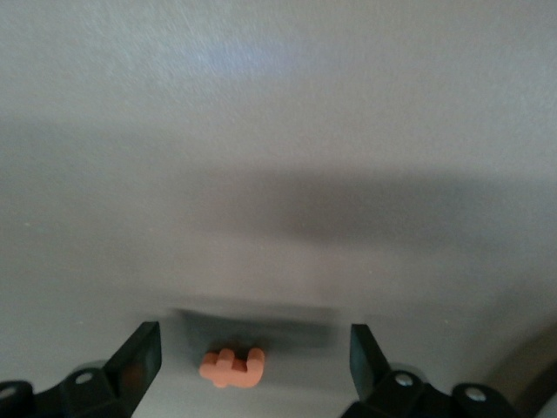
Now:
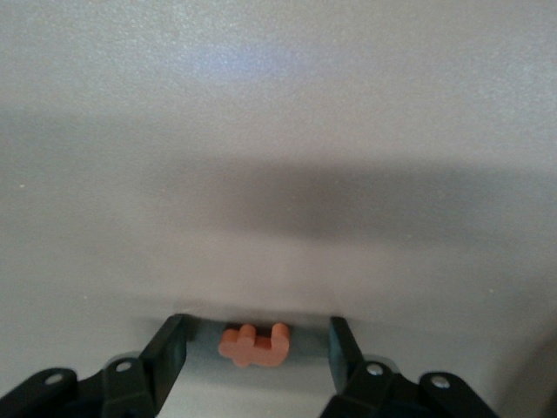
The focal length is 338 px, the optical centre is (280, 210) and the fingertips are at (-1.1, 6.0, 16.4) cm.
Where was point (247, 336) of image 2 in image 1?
[226, 359]
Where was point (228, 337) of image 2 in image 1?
[208, 360]
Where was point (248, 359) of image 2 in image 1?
[226, 380]
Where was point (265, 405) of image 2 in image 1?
out of view
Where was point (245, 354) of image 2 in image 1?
[224, 376]
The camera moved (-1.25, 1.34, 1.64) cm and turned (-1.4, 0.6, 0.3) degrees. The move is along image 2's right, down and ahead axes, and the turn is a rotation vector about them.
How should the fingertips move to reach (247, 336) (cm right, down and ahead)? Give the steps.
In image 1: (226, 359)
Lens distortion: small
Without the rotation = (226, 359) rotated by (1.4, -0.6, -0.3) degrees = (224, 350)
Shift in x = 224 - 247 = -23 px
Pixels from centre = 224 - 280 = -56 px
Depth = (focal length * move right - pixels from centre * move ahead) / shift = (338 * (-1.25) - (-56) * 1.64) / (-23) = (-422.5 - (-91.84)) / (-23) = -330.66 / (-23) = 14.4 cm
Right of the camera = (x - centre x) * depth / focal length = (247 - 280) * 14.4 / 338 = -1.4 cm
Down from the camera = (y - centre y) * depth / focal length = (336 - 210) * 14.4 / 338 = 5.4 cm
Offset = (right, down, depth) - fingertips = (-1.4, 5.4, 14.4) - (-1.1, 6.0, 16.4) = (-0.3, -0.6, -2.0) cm
Between the fingers? yes
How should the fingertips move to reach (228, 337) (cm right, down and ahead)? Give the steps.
In image 1: (208, 360)
Lens distortion: small
Without the rotation = (208, 360) rotated by (1.4, -0.6, -0.3) degrees = (206, 351)
Shift in x = 206 - 228 = -22 px
Pixels from centre = 206 - 280 = -74 px
Depth = (focal length * move right - pixels from centre * move ahead) / shift = (338 * (-1.25) - (-74) * 1.64) / (-22) = (-422.5 - (-121.36)) / (-22) = -301.14 / (-22) = 13.7 cm
Right of the camera = (x - centre x) * depth / focal length = (228 - 280) * 13.7 / 338 = -2.1 cm
Down from the camera = (y - centre y) * depth / focal length = (337 - 210) * 13.7 / 338 = 5.1 cm
Offset = (right, down, depth) - fingertips = (-2.1, 5.1, 13.7) - (-1.1, 6.0, 16.4) = (-1.0, -0.9, -2.7) cm
Between the fingers? maybe
